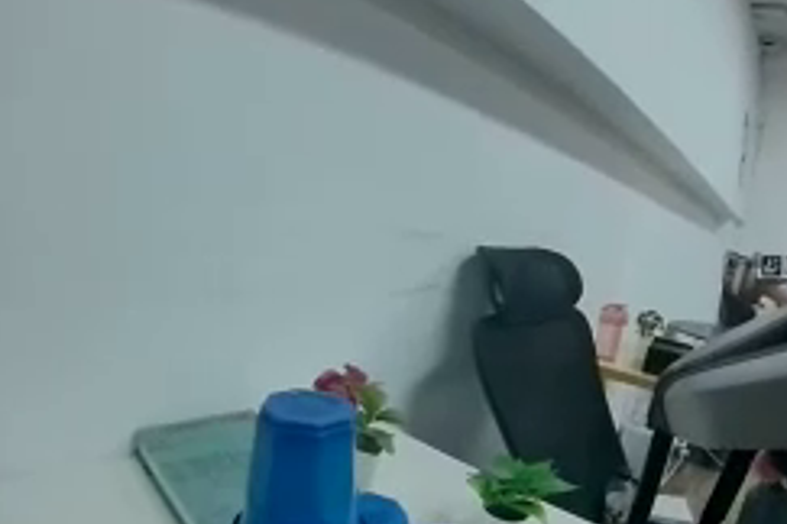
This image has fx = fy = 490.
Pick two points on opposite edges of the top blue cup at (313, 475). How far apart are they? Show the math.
Real size ≈ 5.3 cm
Edge pixels: (247, 475), (354, 475)
Size in the image = 354 − 247 = 107 px
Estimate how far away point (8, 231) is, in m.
0.41
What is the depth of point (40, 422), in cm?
46.1
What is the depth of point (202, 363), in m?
0.61
